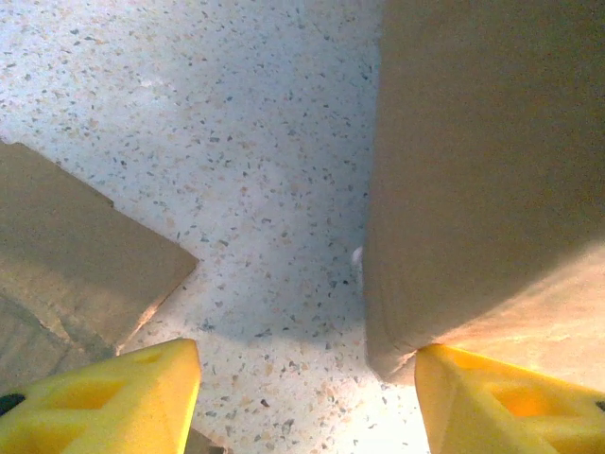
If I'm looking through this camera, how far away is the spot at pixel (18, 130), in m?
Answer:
0.174
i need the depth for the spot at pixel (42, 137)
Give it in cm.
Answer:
17.4
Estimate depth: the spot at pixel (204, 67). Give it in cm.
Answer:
20.4
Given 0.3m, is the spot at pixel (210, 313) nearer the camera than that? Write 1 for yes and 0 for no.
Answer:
1
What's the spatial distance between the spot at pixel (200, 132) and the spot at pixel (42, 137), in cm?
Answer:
7.4
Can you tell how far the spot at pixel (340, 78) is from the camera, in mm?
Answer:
214
